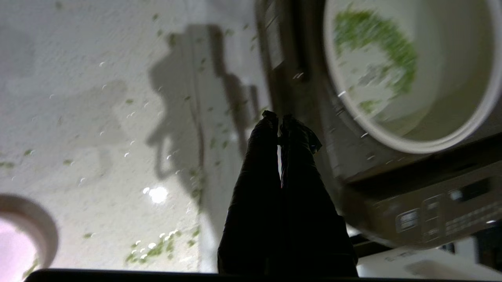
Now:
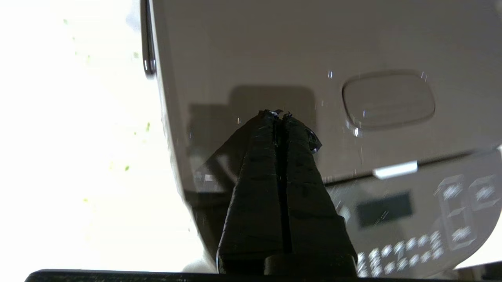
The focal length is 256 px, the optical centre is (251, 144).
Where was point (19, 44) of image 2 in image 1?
[137, 38]
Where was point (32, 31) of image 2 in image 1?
[145, 24]
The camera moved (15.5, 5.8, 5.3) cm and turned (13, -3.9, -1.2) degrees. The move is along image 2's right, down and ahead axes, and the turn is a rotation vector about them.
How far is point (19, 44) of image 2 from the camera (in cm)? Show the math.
Match in image 1: (137, 38)
Lens distortion: small
With the camera's turn undone = (137, 38) rotated by (-13, 3.9, 1.2) degrees = (165, 101)
Parallax in x = 165 - 19 = 146 px
Pixels from centre = 165 - 251 = -86 px
Depth = (focal length * move right - pixels from centre * move ahead) / parallax = (256 * 15.5 - (-86) * 5.3) / 146 = (3968 - (-455.8)) / 146 = 4423.8 / 146 = 30.3 cm
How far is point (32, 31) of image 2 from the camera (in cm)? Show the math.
Match in image 1: (145, 24)
Lens distortion: small
With the camera's turn undone = (145, 24) rotated by (-13, 3.9, 1.2) degrees = (174, 89)
Parallax in x = 174 - 32 = 142 px
Pixels from centre = 174 - 251 = -77 px
Depth = (focal length * move right - pixels from centre * move ahead) / parallax = (256 * 15.5 - (-77) * 5.3) / 142 = (3968 - (-408.1)) / 142 = 4376.1 / 142 = 30.8 cm
